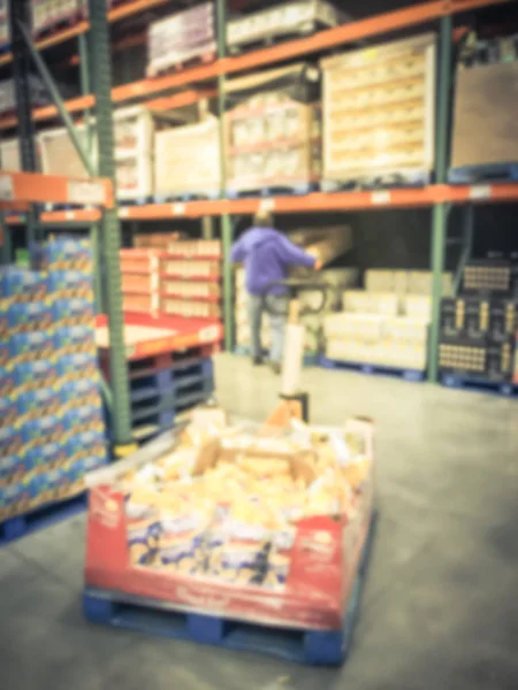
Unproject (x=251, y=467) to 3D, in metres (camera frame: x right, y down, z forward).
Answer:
(-0.03, 0.56, 2.79)

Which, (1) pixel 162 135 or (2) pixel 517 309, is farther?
(1) pixel 162 135

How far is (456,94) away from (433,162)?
0.71 m

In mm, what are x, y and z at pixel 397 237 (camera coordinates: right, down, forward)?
(1847, -1433, 8078)

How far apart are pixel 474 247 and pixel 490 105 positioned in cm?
244

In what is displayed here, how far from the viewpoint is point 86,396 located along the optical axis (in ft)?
11.2

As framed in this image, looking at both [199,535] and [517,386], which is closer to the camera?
[199,535]

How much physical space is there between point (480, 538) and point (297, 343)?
1485 millimetres

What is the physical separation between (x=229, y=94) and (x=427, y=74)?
8.85 ft

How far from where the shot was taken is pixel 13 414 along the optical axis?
3072mm

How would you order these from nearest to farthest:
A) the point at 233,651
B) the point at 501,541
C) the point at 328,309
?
the point at 233,651 < the point at 501,541 < the point at 328,309

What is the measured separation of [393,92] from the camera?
597 cm

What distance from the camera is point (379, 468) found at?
403 centimetres

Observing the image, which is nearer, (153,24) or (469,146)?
(469,146)

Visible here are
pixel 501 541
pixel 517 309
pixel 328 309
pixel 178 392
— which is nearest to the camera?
pixel 501 541

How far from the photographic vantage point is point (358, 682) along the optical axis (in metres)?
2.10

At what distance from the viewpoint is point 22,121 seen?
16.1 ft

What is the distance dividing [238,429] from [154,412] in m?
1.06

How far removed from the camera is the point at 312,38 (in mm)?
6613

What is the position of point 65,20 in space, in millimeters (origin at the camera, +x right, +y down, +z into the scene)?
(-2910, -4879, 9102)

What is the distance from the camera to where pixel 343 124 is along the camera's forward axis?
6.34 meters

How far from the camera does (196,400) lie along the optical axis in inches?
186

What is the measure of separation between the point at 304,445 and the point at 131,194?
6.54m
